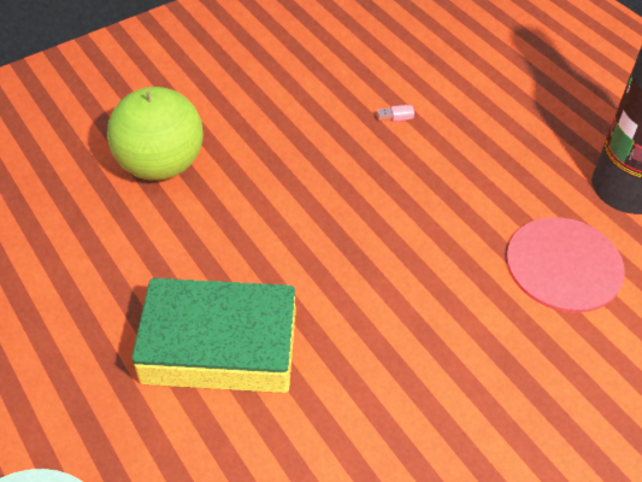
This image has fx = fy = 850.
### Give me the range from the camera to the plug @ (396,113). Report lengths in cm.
I'd estimate 72.8 cm.

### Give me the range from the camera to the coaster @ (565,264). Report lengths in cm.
I'd estimate 63.9 cm.

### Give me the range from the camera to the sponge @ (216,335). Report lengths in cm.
I'd estimate 56.2 cm.

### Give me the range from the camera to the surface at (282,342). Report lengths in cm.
I'd estimate 56.0 cm.

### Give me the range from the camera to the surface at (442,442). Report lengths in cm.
I'd estimate 55.5 cm.

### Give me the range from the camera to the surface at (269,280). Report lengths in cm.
I'd estimate 63.1 cm.

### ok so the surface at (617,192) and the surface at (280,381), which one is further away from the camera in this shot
The surface at (617,192) sits farther back.

